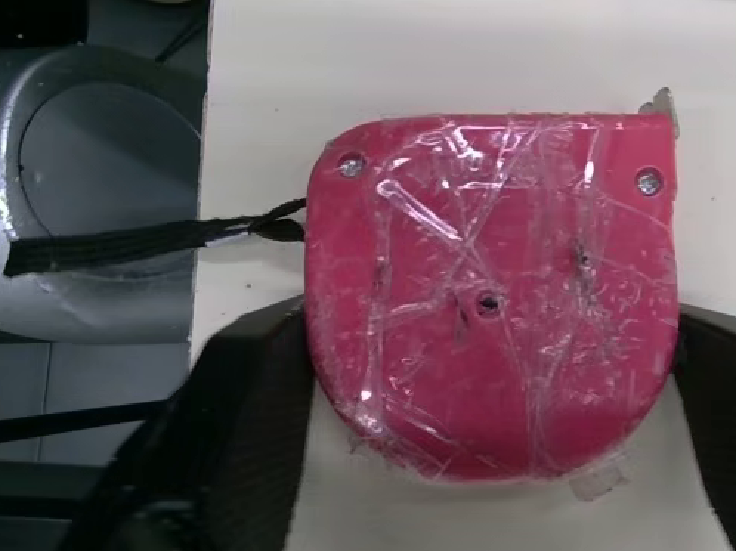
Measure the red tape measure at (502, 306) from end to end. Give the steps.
Real size ≈ 5.5 cm
Endpoints: (306, 310), (679, 303)
Size in pixels = √((679 - 306)² + (310 - 303)²) = 373 px
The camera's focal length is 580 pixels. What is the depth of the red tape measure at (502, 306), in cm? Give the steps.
Depth = focal length · real size / size in pixels = 580 · 5.5 / 373 = 8.6 cm
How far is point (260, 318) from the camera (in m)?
0.085
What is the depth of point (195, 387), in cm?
6.8
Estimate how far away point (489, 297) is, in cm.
8.3
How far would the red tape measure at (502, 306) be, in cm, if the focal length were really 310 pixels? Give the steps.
Depth = focal length · real size / size in pixels = 310 · 5.5 / 373 = 4.6 cm
